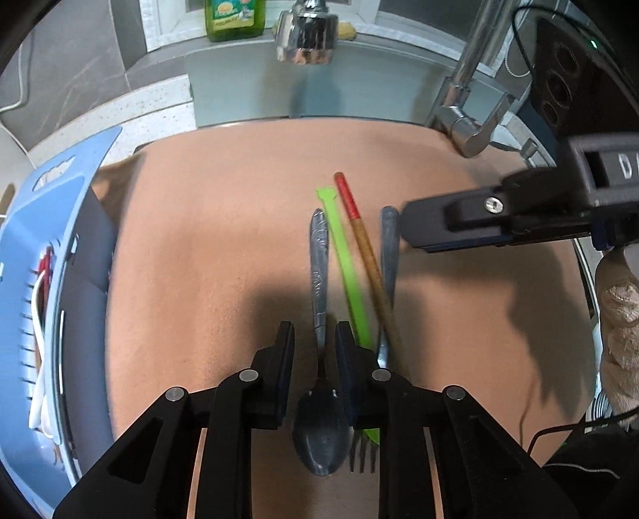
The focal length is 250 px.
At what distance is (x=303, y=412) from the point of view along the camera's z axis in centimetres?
10.9

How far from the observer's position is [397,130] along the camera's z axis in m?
0.227

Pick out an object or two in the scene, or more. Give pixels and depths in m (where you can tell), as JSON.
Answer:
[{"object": "flat bright green plastic spoon", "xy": [345, 260], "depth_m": 0.154}, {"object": "tan mat", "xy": [224, 255], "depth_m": 0.152}, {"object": "grey metal spoon", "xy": [319, 399], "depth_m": 0.113}, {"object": "grey metal fork", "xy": [388, 255], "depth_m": 0.161}, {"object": "blue plastic basket", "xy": [52, 223]}]

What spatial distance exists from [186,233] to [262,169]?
0.078m

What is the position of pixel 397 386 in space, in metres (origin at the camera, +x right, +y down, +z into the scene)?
(0.026, 0.039, 0.069)

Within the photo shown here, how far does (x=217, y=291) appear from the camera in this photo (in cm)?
14.1

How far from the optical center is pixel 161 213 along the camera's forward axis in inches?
6.40

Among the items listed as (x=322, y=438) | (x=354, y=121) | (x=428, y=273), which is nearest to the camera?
(x=322, y=438)

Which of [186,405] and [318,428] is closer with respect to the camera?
[186,405]

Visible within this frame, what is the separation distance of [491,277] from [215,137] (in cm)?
28.0

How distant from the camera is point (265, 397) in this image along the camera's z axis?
0.069 meters

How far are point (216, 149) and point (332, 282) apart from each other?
0.526 feet

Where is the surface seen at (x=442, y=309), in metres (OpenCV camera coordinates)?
(0.085, 0.030, 0.149)

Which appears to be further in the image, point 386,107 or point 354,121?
point 386,107

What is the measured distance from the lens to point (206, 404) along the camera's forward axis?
0.063 m

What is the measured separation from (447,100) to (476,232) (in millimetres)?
260

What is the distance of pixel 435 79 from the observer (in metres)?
0.228

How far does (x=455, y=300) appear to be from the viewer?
0.153m
